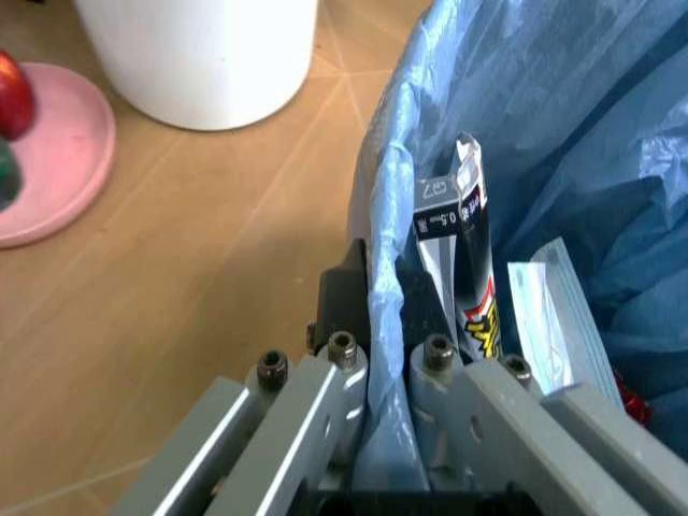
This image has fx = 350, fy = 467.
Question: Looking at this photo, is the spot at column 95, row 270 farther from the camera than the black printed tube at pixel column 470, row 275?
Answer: yes

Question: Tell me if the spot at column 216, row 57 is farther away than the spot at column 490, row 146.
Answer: yes

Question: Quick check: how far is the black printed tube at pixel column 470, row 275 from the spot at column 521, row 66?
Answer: I get 8.3 cm.

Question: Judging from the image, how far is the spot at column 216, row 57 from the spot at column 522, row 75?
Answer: Somewhere around 37.3 cm.

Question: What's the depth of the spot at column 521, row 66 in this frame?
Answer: Roughly 16.9 cm.

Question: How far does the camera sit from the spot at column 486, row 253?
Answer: I'd estimate 15.8 cm.

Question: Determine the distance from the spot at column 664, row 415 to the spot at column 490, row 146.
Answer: approx 13.6 cm

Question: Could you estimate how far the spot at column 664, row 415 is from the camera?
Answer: Its depth is about 17.7 cm.

